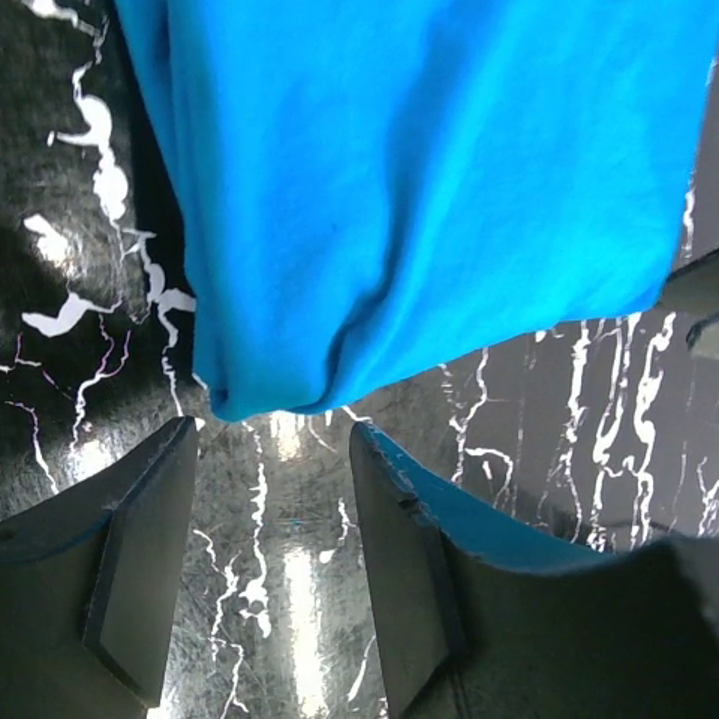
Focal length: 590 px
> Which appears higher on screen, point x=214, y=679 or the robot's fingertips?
the robot's fingertips
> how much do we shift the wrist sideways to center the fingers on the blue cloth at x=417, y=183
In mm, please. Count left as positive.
-36
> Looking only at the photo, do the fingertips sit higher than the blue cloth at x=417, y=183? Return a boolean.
false
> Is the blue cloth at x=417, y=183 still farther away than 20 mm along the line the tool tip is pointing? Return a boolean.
true
